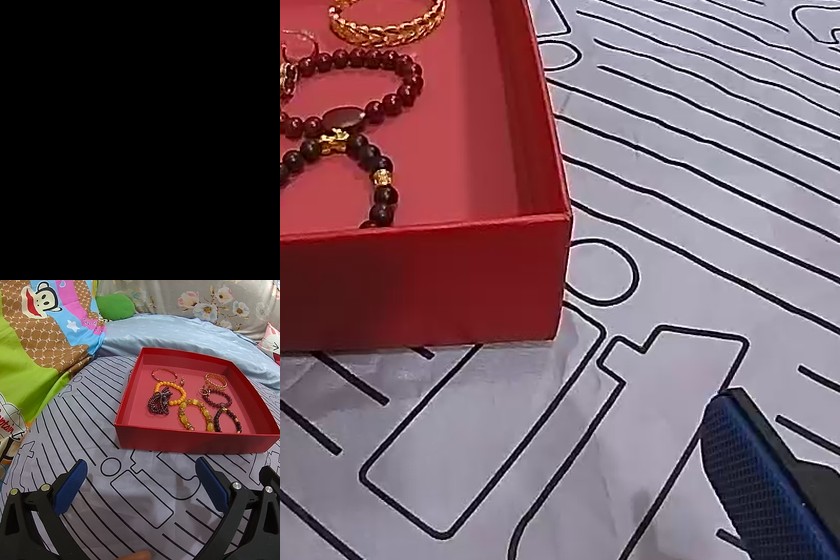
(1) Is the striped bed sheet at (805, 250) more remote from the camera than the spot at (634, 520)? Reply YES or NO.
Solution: YES
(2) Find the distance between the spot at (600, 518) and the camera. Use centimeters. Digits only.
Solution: 15.3
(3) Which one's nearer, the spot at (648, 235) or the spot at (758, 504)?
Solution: spot at (758, 504)
